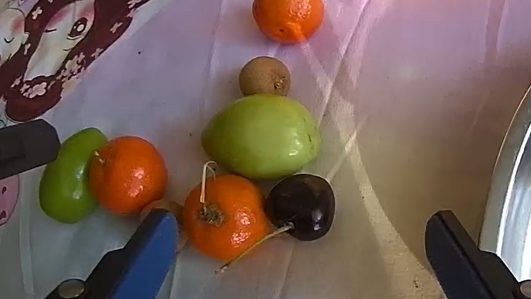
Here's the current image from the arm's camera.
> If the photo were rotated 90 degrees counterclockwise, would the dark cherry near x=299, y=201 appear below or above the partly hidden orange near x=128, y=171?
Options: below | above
above
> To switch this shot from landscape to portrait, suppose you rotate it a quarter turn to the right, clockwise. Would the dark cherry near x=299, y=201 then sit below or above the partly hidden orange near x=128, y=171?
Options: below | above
below
